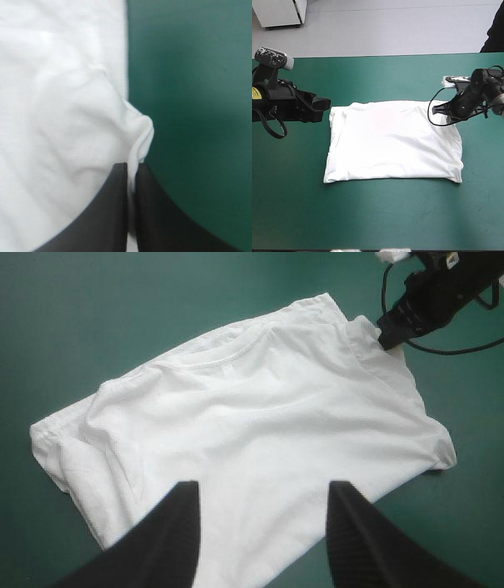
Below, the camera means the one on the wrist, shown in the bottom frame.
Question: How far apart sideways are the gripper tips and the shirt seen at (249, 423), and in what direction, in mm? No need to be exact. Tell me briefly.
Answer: That's 14 mm left.

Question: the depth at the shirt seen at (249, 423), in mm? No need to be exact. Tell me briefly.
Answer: That's 502 mm.

